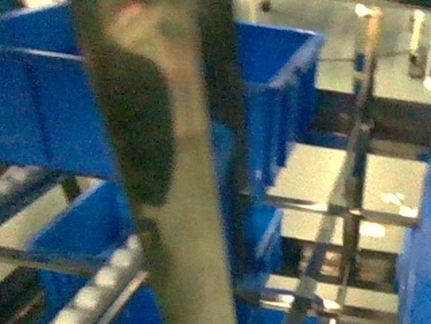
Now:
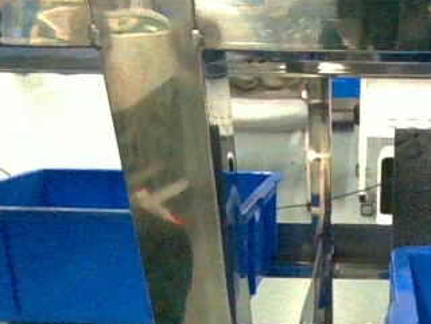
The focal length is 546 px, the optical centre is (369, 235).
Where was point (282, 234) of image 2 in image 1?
[320, 102]
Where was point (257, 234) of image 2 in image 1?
[292, 105]
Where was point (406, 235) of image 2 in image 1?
out of view
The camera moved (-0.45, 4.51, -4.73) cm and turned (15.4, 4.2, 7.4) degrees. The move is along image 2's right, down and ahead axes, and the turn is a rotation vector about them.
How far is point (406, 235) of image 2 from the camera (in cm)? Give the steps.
In image 1: out of view, so can't triangulate
Depth ≈ 53.6 cm
